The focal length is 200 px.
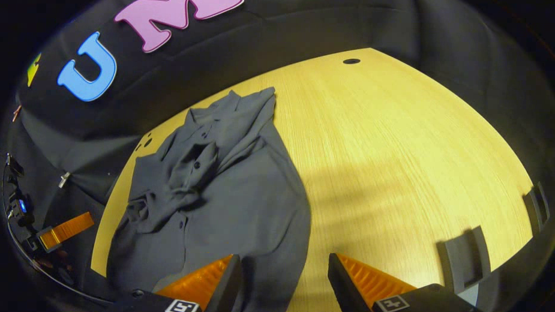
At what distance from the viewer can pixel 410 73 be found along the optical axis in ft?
1.141

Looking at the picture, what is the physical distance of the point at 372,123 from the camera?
27.7cm

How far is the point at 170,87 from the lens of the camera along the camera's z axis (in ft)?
1.986

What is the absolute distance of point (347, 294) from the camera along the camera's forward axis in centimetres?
7.6

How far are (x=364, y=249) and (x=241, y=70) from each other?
68.6 centimetres

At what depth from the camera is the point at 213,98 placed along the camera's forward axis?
26.66 inches

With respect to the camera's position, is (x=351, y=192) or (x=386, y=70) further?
(x=386, y=70)

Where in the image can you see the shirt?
(216, 201)

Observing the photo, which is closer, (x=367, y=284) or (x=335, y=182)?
(x=367, y=284)

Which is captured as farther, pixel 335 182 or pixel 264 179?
pixel 264 179

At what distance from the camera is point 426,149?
0.204m

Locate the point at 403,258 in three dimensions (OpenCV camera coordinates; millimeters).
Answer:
(123, 108, 130)

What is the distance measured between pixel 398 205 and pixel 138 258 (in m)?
0.452

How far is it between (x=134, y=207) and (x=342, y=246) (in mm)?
437

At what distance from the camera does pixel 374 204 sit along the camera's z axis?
187mm

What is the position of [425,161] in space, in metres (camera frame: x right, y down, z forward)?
(0.188, 0.002, 0.193)

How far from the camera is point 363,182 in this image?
0.696 ft

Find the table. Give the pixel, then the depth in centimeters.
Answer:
[408, 159], 20.5 centimeters

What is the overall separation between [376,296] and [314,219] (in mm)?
140
